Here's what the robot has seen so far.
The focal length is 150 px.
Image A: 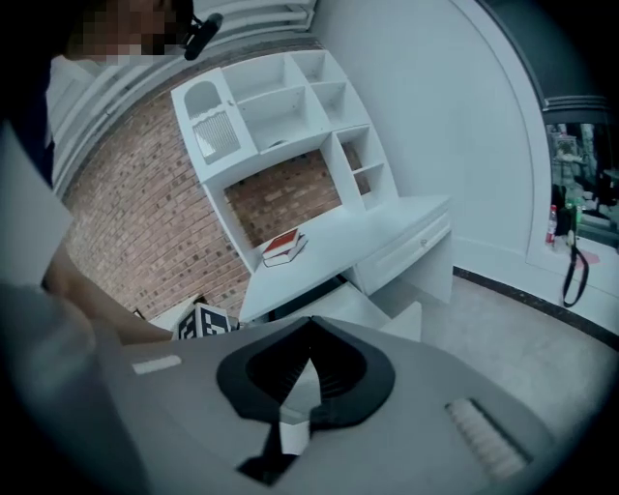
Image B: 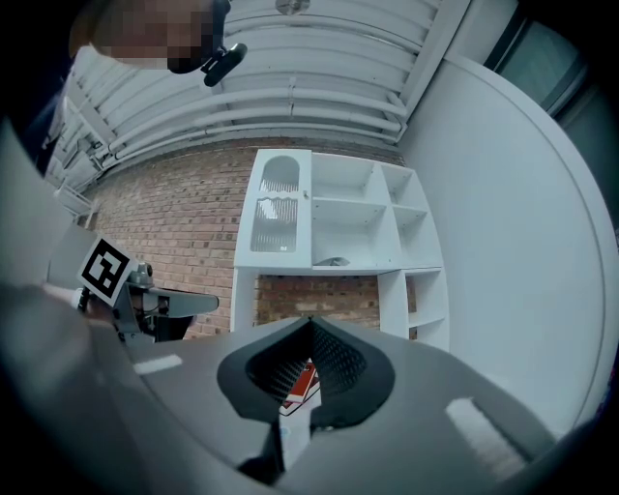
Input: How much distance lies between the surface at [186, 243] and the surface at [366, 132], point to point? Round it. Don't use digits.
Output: one hundred seventy-two centimetres
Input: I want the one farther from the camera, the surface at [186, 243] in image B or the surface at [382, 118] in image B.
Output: the surface at [382, 118] in image B
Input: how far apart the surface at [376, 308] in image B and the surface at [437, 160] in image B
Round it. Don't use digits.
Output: one hundred nineteen centimetres
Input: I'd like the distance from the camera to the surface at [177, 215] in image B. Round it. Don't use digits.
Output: eighty-six centimetres
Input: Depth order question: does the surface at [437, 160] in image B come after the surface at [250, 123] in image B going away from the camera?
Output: no
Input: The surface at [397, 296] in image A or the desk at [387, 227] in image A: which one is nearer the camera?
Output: the desk at [387, 227] in image A
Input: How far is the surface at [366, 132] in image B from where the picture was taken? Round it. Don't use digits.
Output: one hundred eleven centimetres
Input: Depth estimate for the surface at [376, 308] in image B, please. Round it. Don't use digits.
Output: eighty-one centimetres
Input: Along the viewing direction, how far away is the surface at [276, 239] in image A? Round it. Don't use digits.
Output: eighty-two centimetres
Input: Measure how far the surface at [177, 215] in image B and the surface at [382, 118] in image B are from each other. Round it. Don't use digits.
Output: two hundred two centimetres
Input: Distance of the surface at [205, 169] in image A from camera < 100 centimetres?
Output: yes
